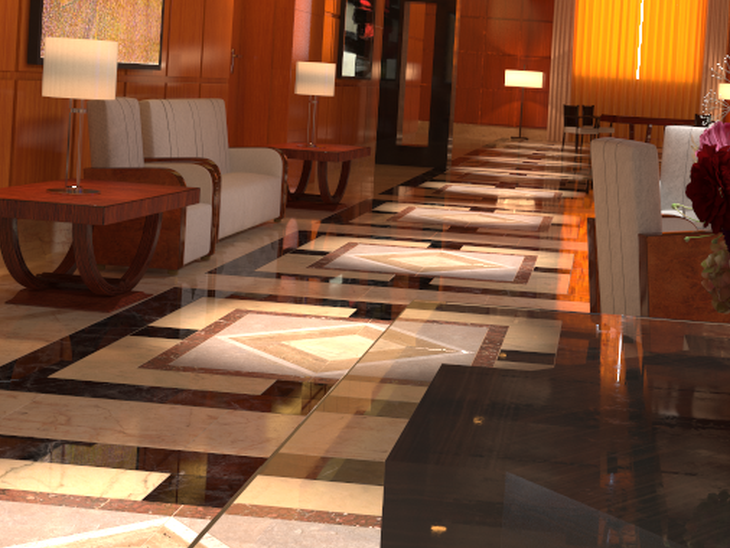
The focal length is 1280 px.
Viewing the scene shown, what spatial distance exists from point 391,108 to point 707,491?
52.4 feet

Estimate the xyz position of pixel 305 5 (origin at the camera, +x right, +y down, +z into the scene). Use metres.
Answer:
(-0.61, -2.70, 12.77)

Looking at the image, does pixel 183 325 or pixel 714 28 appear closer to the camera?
pixel 183 325

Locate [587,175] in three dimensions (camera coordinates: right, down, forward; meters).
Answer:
(3.08, -1.35, 17.52)

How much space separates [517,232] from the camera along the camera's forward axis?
10.2m

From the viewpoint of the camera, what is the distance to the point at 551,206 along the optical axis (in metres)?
12.6

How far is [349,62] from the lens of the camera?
15699mm

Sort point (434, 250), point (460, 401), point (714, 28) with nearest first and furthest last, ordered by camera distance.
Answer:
1. point (460, 401)
2. point (434, 250)
3. point (714, 28)

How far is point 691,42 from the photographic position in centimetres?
2731

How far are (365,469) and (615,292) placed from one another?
14.9 ft

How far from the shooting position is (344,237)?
30.9ft

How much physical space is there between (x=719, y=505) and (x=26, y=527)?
2396 mm

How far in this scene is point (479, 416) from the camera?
1.70 m

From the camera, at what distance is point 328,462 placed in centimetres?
148

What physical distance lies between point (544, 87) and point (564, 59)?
2.54ft

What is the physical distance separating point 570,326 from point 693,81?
26355mm

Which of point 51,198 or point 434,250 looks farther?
point 434,250

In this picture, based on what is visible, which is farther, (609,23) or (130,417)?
(609,23)

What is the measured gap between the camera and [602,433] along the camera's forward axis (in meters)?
1.64

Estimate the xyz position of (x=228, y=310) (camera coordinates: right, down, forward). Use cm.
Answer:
(-65, 17, 638)

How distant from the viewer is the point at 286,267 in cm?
784

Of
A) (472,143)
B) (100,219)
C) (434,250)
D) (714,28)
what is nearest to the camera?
(100,219)

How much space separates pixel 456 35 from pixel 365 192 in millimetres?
4861
